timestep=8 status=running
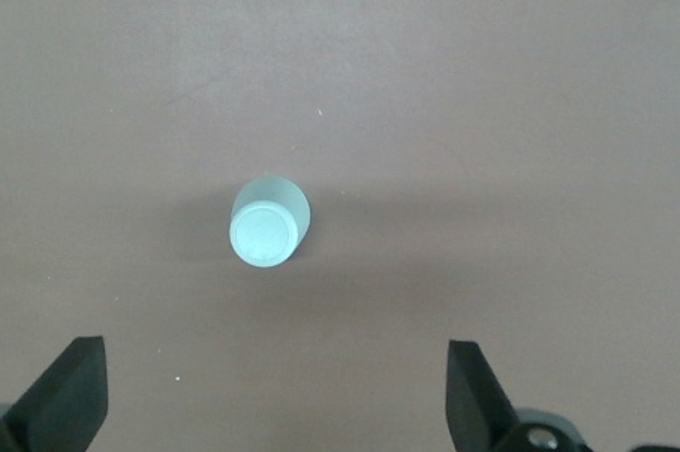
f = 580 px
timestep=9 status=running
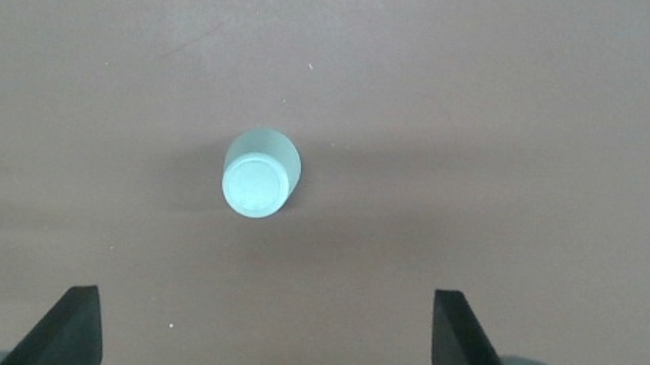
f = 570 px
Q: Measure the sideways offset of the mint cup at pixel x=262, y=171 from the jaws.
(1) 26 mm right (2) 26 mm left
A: (2) 26 mm left
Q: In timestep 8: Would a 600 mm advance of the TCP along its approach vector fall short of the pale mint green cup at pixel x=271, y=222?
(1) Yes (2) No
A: (2) No
